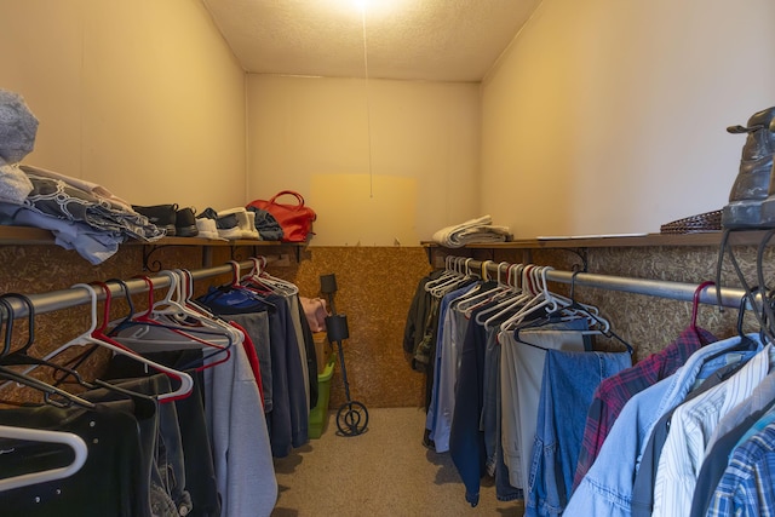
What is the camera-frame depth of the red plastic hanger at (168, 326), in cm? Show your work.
Edge pixels: (164, 272), (241, 344)
Actual size across the view ~ 28.8 cm
Size in pixels = sqrt((241 - 164)**2 + (344 - 272)**2) = 105 px
Focal length ~ 380 px
Depth = focal length * actual size / size in pixels = 380 * 28.8 / 105 = 104.2 cm
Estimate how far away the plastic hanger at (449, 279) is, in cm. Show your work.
Edge pixels: (424, 286), (467, 265)
Actual size across the view ~ 26.8 cm
Size in pixels = sqrt((467 - 424)**2 + (286 - 265)**2) = 48 px
Depth = focal length * actual size / size in pixels = 380 * 26.8 / 48 = 212.2 cm
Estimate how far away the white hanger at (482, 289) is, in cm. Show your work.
Edge pixels: (503, 262), (467, 318)
Actual size across the view ~ 28.4 cm
Size in pixels = sqrt((503 - 467)**2 + (318 - 262)**2) = 67 px
Depth = focal length * actual size / size in pixels = 380 * 28.4 / 67 = 161.1 cm
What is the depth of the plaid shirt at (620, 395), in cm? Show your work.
Edge pixels: (715, 337), (572, 489)
Actual size across the view ~ 41.5 cm
Size in pixels = sqrt((715 - 572)**2 + (489 - 337)**2) = 209 px
Depth = focal length * actual size / size in pixels = 380 * 41.5 / 209 = 75.5 cm
